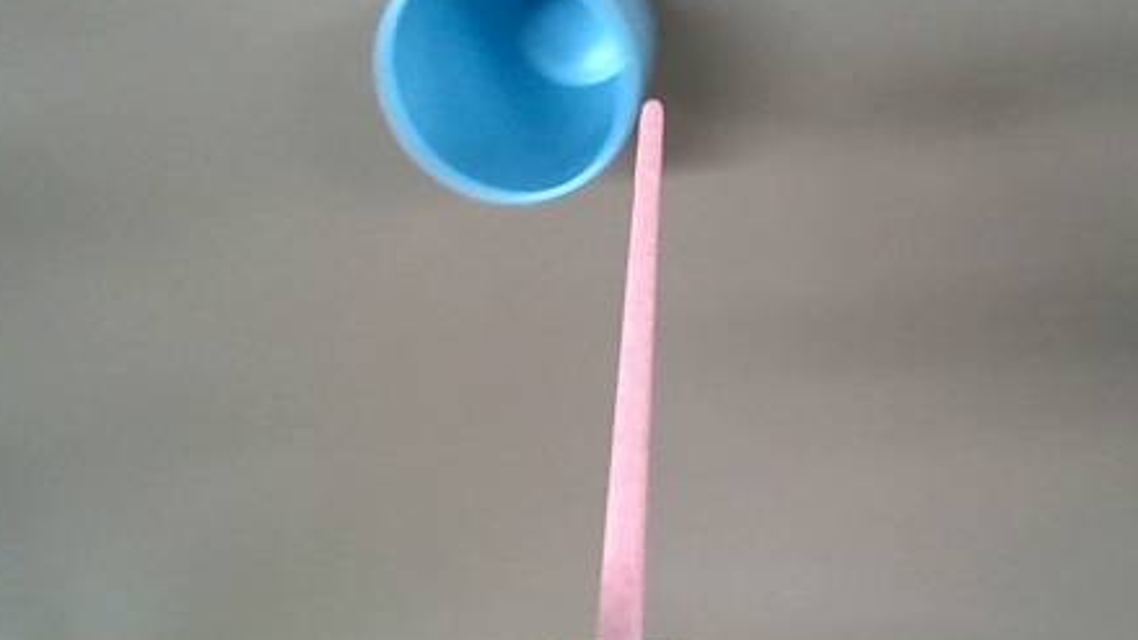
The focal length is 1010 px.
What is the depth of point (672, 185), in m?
0.421
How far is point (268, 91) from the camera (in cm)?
42.1
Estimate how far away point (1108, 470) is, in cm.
46.1
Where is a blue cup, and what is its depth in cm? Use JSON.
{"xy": [517, 42], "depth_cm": 38.7}
